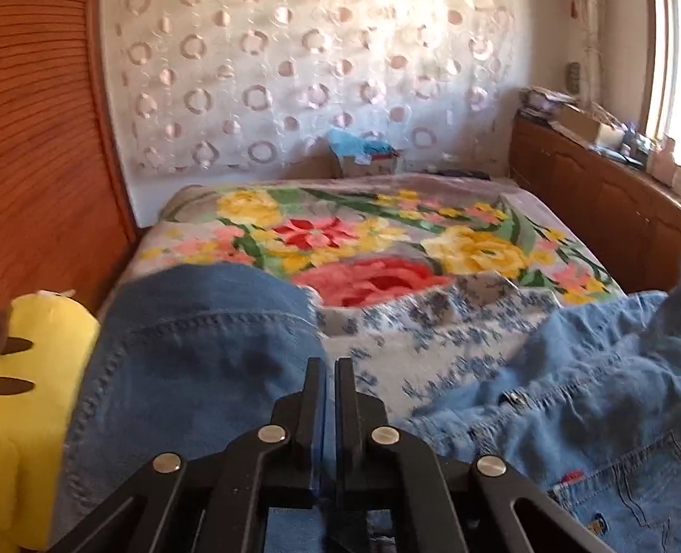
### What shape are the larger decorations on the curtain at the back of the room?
They are round rings.

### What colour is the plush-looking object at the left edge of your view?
It is yellow with dark brown marks.

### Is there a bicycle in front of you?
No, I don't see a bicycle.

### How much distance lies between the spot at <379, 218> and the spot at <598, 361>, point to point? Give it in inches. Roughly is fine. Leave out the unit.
33

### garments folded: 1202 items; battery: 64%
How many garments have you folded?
I have folded 1202 garments.

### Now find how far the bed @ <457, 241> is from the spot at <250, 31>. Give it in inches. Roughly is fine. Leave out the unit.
55

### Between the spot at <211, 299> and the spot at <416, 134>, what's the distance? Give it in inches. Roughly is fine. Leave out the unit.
72

